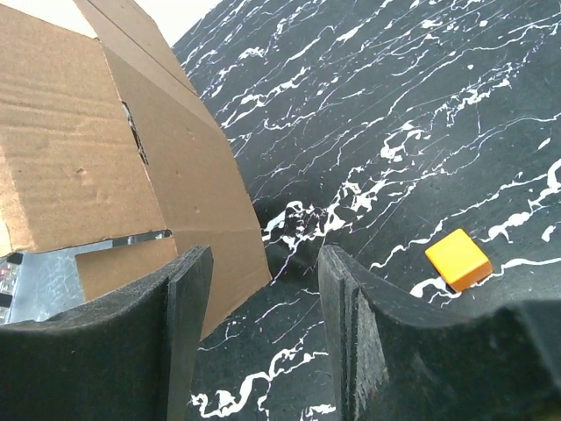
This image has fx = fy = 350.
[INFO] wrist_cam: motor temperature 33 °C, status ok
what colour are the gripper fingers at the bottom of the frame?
The gripper fingers are black.

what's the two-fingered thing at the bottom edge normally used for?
It's a gripper, used for grasping and holding objects.

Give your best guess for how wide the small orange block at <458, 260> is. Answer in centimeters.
3

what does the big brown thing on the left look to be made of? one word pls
Cardboard

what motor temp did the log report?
33 °C

